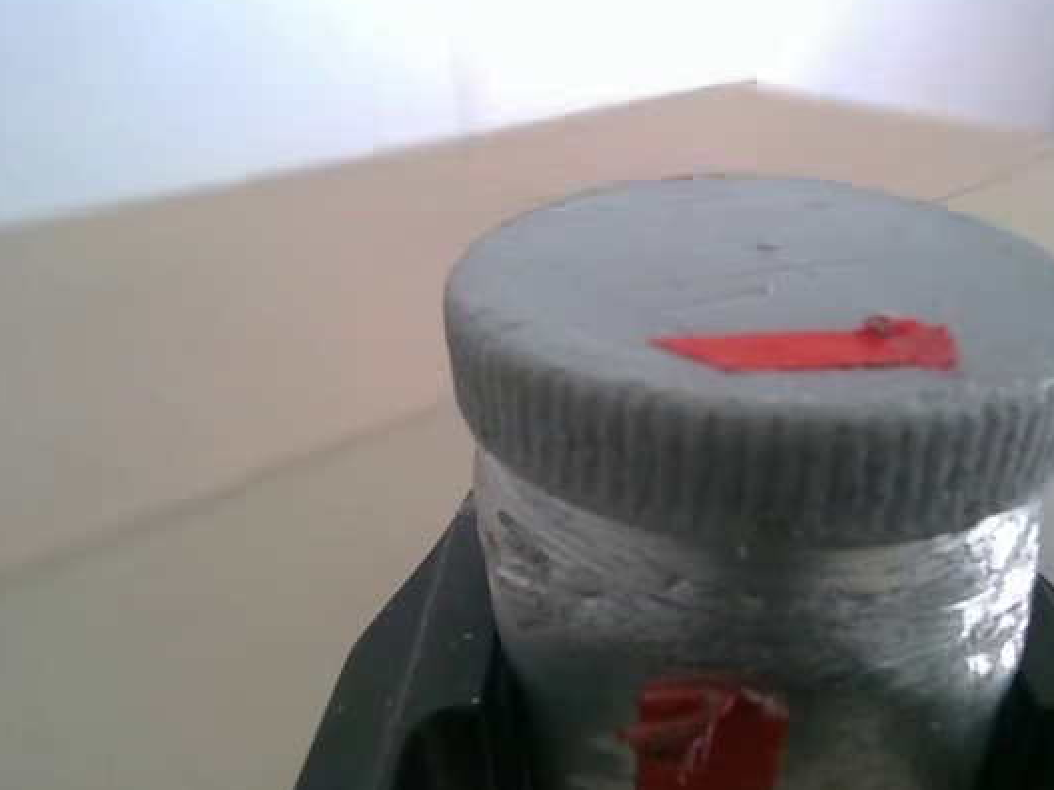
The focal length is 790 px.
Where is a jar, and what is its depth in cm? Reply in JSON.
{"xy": [773, 545], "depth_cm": 5.2}
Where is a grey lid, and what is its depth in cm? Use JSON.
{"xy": [657, 439], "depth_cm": 5.1}
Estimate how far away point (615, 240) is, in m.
0.067
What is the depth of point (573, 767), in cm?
6.3
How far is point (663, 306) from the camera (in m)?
0.058
